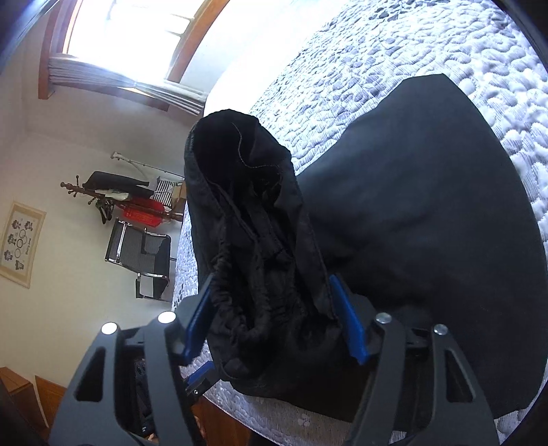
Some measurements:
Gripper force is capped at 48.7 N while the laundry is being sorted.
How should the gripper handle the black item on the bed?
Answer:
Pinch firmly and lift slowly.
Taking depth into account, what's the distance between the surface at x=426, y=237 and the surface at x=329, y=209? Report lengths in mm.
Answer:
around 59 mm
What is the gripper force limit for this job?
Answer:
48.7 N
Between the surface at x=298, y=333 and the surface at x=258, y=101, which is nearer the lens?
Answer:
the surface at x=298, y=333
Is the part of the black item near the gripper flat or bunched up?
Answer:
It is bunched up and raised into a peak.
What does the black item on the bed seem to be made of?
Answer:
It seems to be made of soft, thin fabric.
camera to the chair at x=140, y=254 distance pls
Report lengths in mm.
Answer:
around 1664 mm
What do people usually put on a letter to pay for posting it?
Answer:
A postage stamp
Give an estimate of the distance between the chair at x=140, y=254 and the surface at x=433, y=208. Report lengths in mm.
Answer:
around 2089 mm
